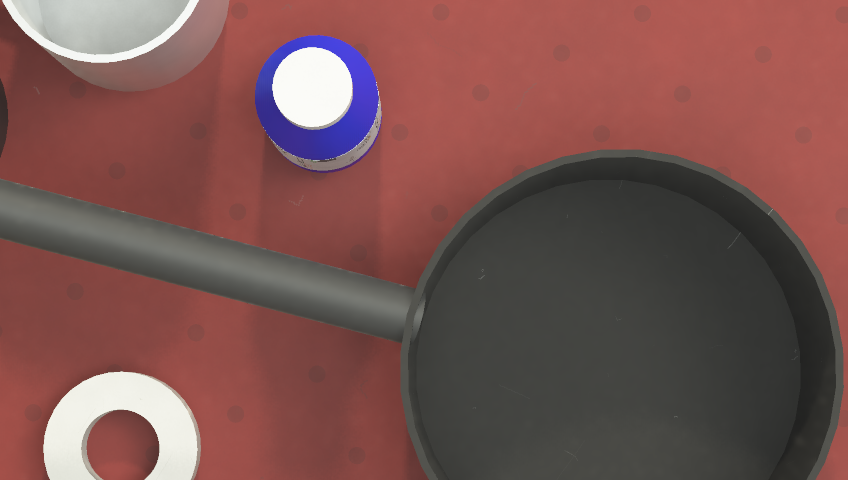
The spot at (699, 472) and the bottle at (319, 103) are 0.24 m apart.
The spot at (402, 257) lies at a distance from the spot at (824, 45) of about 0.20 m.
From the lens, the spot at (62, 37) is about 1.25 m away.
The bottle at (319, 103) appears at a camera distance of 1.13 m.
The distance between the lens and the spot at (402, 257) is 1.25 m.
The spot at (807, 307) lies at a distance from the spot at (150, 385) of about 0.27 m.
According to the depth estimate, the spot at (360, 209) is 1.25 m from the camera.
